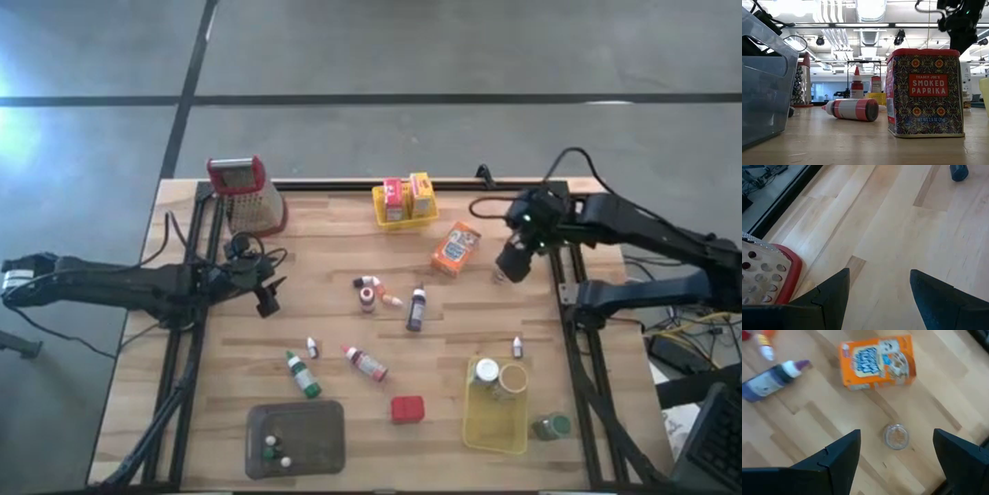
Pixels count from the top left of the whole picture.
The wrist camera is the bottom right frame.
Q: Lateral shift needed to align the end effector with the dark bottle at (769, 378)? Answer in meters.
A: The lateral offset of the dark bottle at (769, 378) from the gripper fingertips is 0.202 m to the left.
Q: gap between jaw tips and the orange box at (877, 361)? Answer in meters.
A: The Euclidean distance from the gripper fingertips to the orange box at (877, 361) is 0.165 m.
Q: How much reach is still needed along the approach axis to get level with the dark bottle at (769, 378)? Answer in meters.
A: Depth-wise, along the approach, the dark bottle at (769, 378) lies in front of the fingers by 0.147 m.
